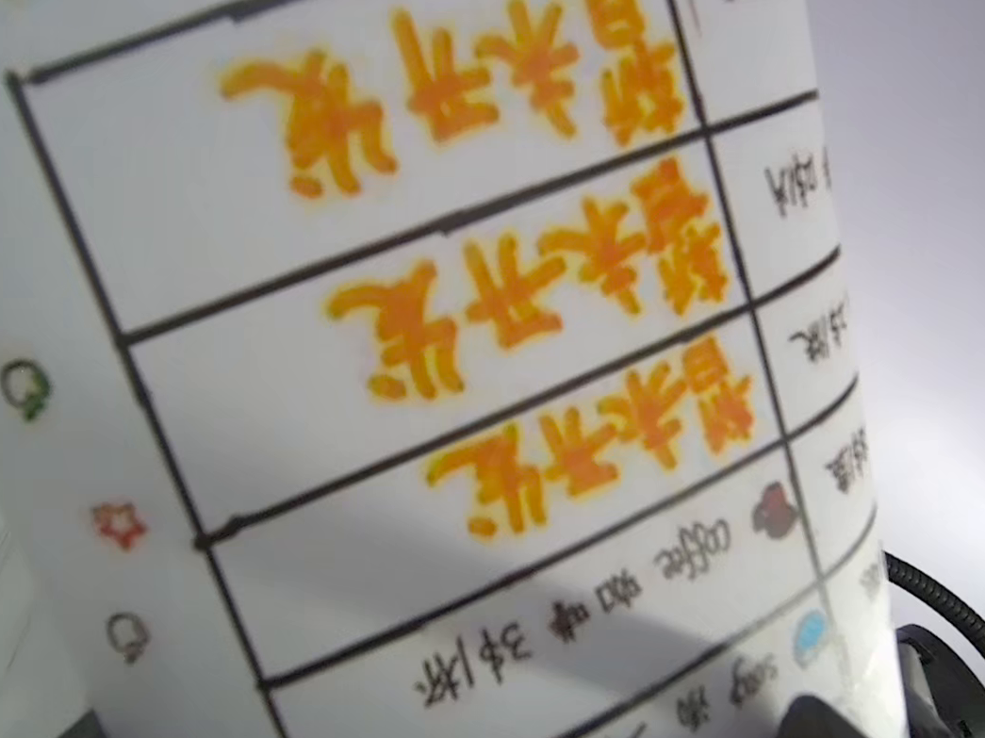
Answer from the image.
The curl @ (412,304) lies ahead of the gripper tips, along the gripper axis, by 11 millimeters.
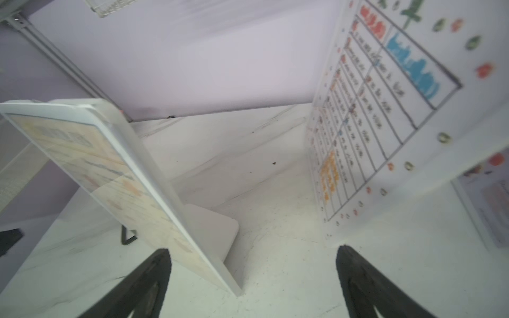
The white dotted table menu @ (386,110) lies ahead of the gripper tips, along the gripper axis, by 91 millimeters.
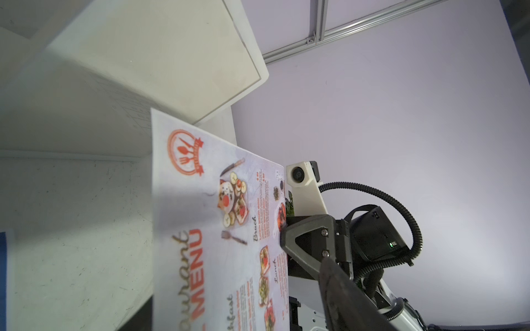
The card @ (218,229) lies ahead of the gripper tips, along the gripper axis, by 6 millimeters.
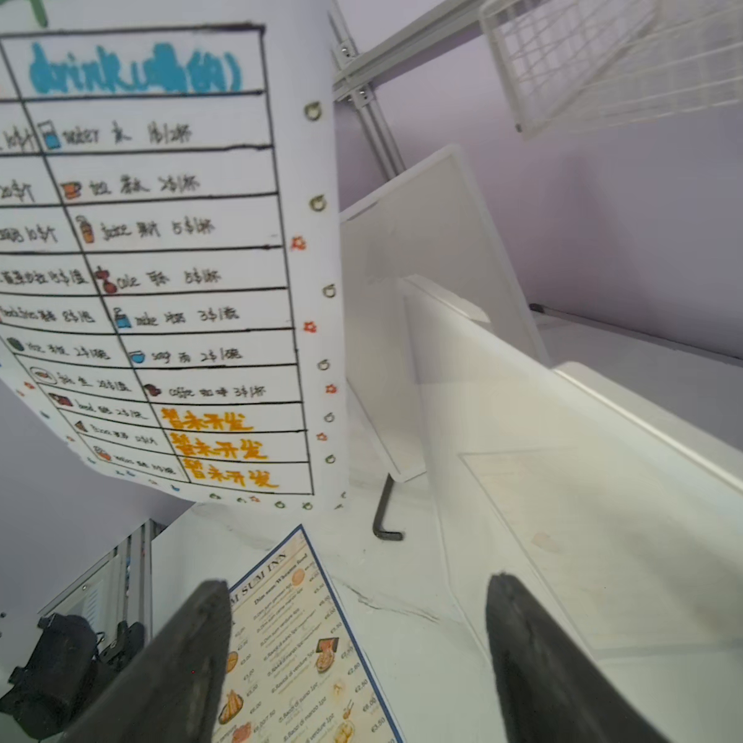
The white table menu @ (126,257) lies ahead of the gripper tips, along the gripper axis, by 100 millimeters.
